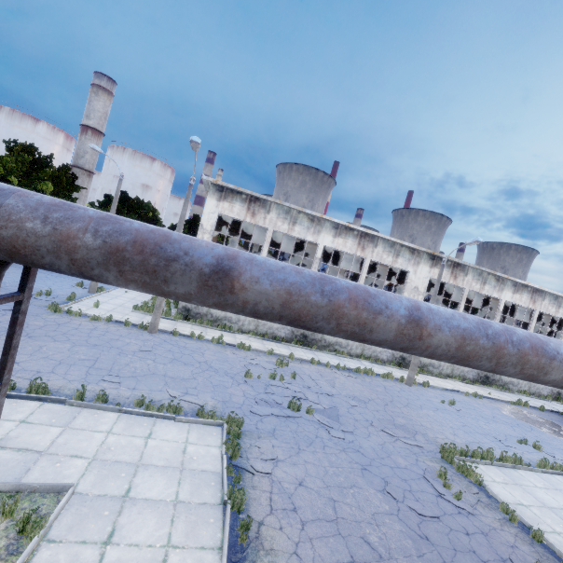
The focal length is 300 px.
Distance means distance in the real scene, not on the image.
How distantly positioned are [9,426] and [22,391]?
1756 millimetres

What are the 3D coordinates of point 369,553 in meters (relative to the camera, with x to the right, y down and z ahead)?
(1.88, 5.79, 6.39)

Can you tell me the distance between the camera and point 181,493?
6.63 m

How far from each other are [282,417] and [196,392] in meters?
3.39

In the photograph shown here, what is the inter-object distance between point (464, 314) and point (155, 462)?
7.66 meters

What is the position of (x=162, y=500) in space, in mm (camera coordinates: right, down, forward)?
(-2492, 4591, 6342)

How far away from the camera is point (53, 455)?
6740mm

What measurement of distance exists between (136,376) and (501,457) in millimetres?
15260

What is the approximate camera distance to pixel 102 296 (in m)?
21.7

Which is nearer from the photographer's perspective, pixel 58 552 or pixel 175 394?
pixel 58 552

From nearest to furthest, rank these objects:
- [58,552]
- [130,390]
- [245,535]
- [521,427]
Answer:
[58,552]
[245,535]
[130,390]
[521,427]

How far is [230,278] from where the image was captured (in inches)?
97.2

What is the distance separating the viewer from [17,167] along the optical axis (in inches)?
923

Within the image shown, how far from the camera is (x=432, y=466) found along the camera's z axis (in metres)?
10.4

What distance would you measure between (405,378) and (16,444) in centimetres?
2166

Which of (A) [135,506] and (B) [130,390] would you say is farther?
(B) [130,390]

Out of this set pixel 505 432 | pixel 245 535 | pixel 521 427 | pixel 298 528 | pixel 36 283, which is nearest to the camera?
pixel 245 535

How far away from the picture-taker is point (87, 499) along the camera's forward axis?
5.91m

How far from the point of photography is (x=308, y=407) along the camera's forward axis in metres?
12.0

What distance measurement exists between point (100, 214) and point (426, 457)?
13208 mm

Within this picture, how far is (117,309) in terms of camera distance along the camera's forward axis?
19503mm

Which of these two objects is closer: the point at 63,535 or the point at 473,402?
the point at 63,535

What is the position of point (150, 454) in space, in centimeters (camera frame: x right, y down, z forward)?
(-327, 433, 755)
